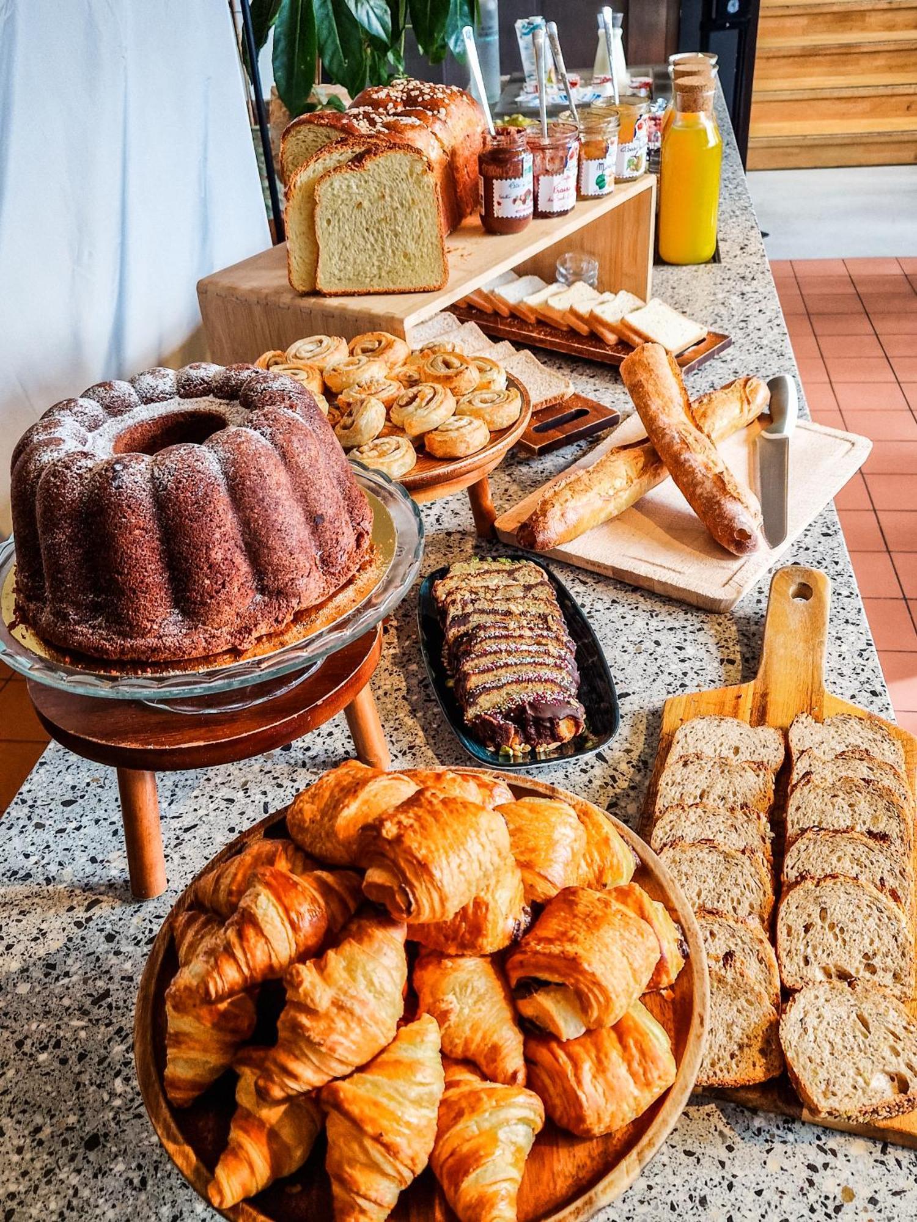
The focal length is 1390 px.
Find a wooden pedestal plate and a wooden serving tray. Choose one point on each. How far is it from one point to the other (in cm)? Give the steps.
Wooden pedestal plate: at (205, 739), depth ≈ 89.6 cm
Wooden serving tray: at (579, 342), depth ≈ 166.2 cm
Offset in the image plane ≈ 50.9 cm
Depth offset = 166.2 - 89.6 = 76.6 cm
Total distance = √(offset in the image plane² + depth offset²) = √(50.9² + 76.6²) = 92.0 cm
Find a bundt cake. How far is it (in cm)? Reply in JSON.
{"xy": [182, 514], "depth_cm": 89.4}
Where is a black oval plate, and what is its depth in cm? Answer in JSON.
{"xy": [588, 682], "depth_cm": 109.2}
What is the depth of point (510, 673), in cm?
105.6
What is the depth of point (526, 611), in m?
1.13
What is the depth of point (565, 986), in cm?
71.1
